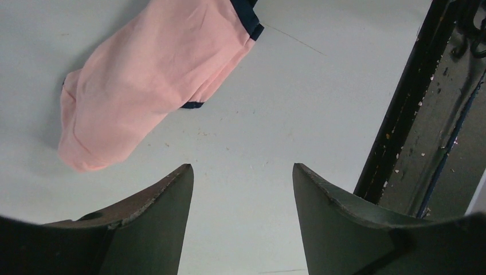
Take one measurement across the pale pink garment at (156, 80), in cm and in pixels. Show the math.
True size ≈ 9.4 cm
Edge pixels: (115, 34), (179, 107)
Size in the image = √((179 − 115)² + (107 − 34)²) = 97 px
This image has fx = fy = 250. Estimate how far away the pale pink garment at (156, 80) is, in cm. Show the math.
Distance = focal length × true size ÷ size in the image = 250 × 9.4 ÷ 97 = 24.2 cm
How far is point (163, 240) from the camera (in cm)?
9.5
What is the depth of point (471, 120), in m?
0.297
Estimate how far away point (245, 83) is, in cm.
25.9
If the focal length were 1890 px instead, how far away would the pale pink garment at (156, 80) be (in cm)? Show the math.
Distance = focal length × true size ÷ size in the image = 1890 × 9.4 ÷ 97 = 183.2 cm
